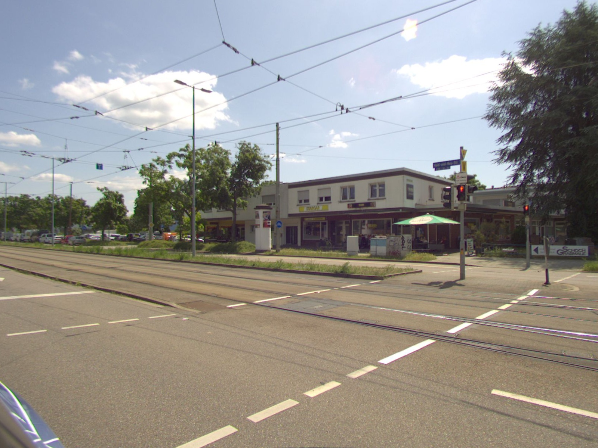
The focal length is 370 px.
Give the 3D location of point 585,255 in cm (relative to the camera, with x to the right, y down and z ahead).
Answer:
(1679, 181, 2111)

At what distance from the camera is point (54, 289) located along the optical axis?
11.2 metres

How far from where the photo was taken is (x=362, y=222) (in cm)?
3832

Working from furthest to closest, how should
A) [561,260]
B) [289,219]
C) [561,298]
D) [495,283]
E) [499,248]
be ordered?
[289,219], [499,248], [561,260], [495,283], [561,298]

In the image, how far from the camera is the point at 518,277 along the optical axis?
13193mm

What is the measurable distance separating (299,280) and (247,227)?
118ft

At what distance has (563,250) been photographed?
69.3 ft

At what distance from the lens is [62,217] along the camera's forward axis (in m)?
74.6

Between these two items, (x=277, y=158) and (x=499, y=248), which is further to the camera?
(x=277, y=158)

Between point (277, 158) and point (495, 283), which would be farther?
point (277, 158)

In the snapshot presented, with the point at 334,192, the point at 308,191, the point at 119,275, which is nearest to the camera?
the point at 119,275

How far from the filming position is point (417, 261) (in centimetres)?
2241

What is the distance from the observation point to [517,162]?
1176 inches

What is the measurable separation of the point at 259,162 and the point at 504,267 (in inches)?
962

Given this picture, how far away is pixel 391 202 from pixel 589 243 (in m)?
14.0

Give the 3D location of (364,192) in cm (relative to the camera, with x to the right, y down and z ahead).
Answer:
(601, -282, 3358)

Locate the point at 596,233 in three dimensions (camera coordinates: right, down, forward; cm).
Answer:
(2254, 73, 2718)

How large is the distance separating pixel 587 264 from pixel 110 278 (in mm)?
20932

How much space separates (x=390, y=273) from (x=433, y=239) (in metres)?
20.9

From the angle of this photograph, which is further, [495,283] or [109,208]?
[109,208]

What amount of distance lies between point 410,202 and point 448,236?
421 centimetres

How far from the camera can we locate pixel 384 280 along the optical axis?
12363 mm

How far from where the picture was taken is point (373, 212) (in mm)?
32713
